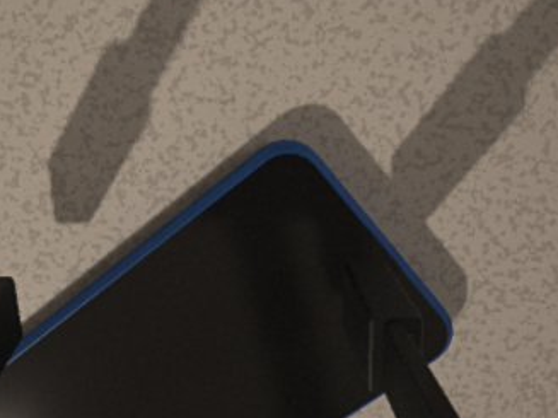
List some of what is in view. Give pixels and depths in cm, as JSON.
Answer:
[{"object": "phone", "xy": [178, 369], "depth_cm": 14.5}]

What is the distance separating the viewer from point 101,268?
0.14m

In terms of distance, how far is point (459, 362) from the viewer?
160mm

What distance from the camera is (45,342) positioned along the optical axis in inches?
5.46

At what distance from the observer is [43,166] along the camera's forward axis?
0.429ft

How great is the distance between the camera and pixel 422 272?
0.15 metres

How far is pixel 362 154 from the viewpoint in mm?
137

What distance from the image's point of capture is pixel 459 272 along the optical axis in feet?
0.49

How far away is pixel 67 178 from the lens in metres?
0.13
